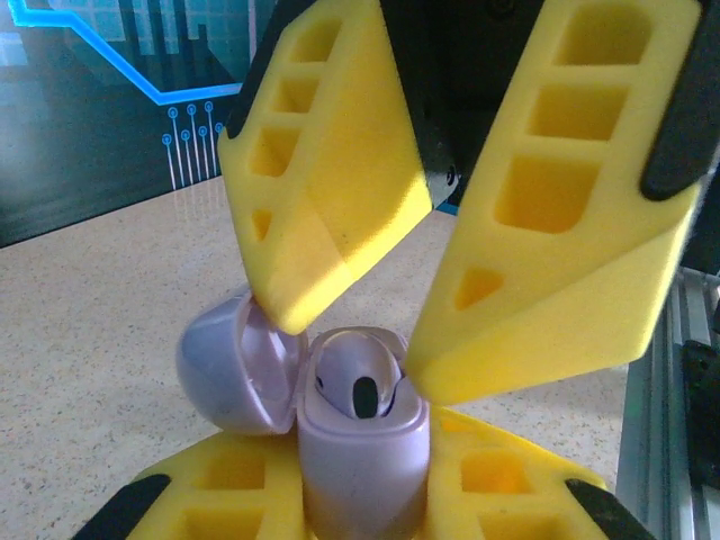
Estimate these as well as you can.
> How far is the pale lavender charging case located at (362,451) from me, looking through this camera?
The pale lavender charging case located at (362,451) sits about 57 millimeters away.
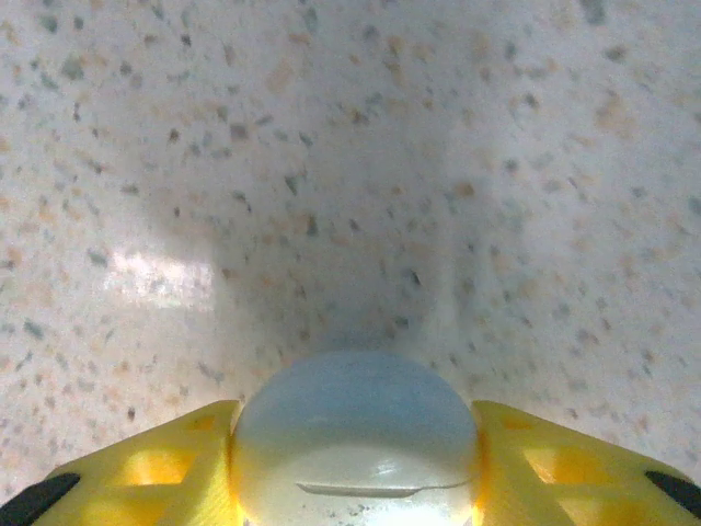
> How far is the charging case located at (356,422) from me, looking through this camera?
The charging case located at (356,422) sits about 70 millimeters away.
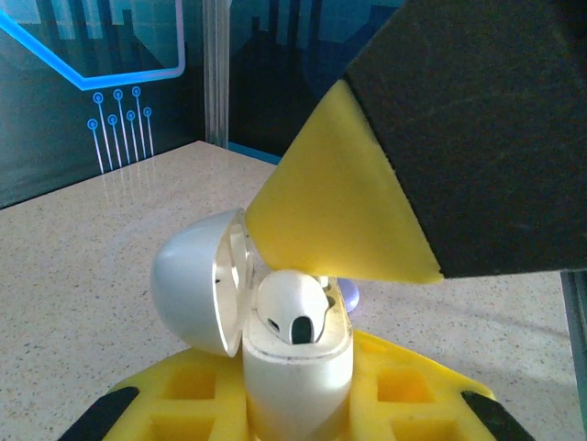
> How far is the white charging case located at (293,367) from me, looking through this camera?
The white charging case located at (293,367) sits about 55 millimeters away.
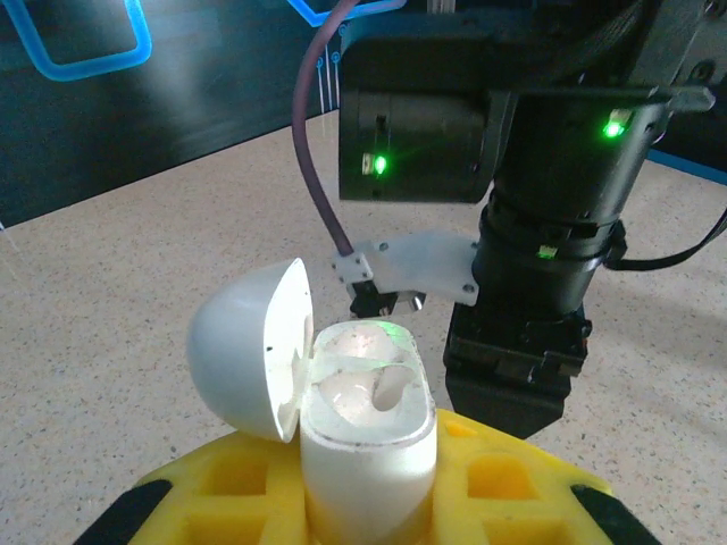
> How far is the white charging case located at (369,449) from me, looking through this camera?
The white charging case located at (369,449) sits about 56 millimeters away.
